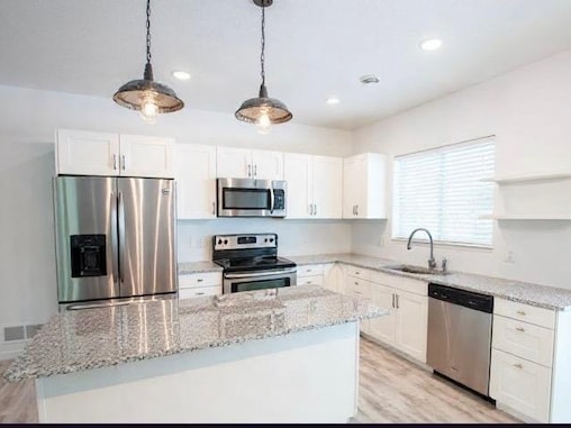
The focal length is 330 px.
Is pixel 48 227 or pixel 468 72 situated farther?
pixel 48 227

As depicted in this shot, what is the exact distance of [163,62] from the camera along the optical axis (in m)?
2.75

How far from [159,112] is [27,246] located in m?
2.73

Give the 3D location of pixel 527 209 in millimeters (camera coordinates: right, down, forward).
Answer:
(2052, -38, 2623)

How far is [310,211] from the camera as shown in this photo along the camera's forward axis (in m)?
4.32

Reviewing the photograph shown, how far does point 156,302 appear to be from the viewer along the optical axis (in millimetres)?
2140

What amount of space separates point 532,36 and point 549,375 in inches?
91.3

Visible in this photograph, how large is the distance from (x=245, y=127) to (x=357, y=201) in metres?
1.76

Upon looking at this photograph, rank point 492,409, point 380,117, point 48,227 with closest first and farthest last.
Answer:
point 492,409
point 48,227
point 380,117

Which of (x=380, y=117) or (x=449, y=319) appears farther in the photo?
(x=380, y=117)

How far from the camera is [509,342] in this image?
89.4 inches

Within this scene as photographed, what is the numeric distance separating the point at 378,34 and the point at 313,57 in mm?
579

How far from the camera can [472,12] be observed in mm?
1937

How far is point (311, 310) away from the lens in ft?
6.29

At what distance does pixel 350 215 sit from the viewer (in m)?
4.38

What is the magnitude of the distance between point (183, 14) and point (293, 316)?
1955mm

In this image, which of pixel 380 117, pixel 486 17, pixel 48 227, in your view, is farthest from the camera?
pixel 380 117

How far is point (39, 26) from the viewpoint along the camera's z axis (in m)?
2.28

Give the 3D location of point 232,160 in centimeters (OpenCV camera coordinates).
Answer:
(-61, -63, 387)

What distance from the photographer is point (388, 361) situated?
325 centimetres

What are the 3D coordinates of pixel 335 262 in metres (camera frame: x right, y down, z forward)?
(0.65, 0.62, 4.13)

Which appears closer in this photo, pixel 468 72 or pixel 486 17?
pixel 486 17

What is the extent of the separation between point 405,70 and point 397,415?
109 inches
